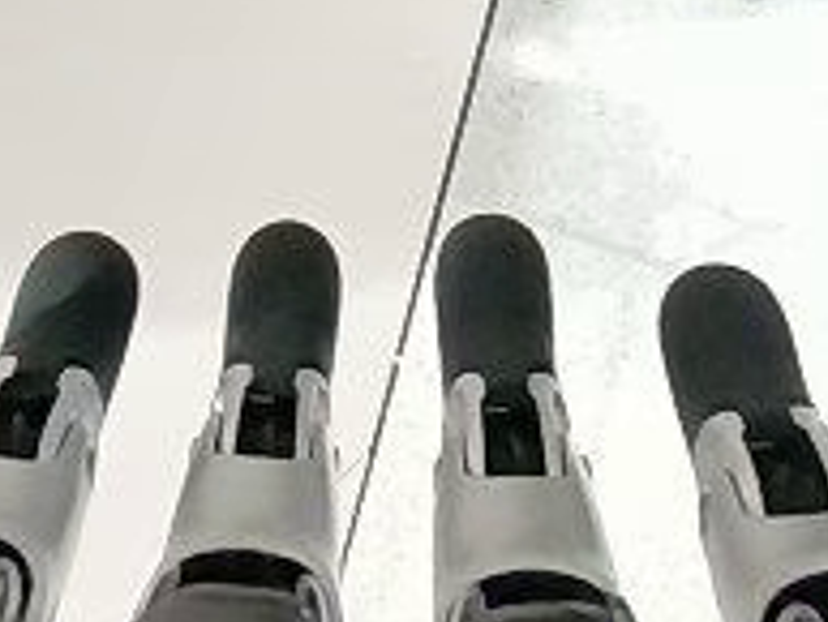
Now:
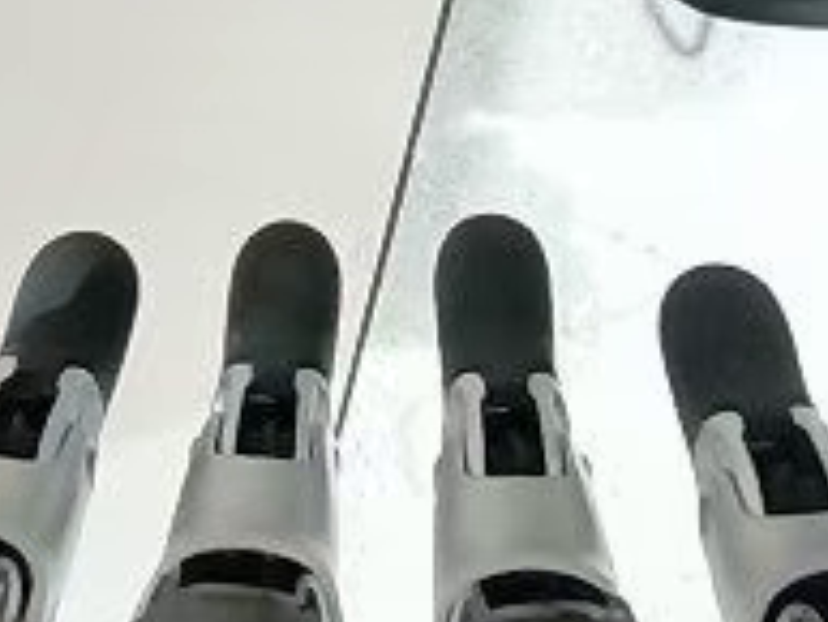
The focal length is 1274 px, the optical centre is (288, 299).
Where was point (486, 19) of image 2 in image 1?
out of view
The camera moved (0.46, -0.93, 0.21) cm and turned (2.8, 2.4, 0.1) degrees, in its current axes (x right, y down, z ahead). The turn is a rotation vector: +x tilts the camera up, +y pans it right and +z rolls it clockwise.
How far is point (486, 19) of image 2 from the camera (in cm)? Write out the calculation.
Same point in image 1: out of view, so can't triangulate
Depth by eye: about 55.0 cm
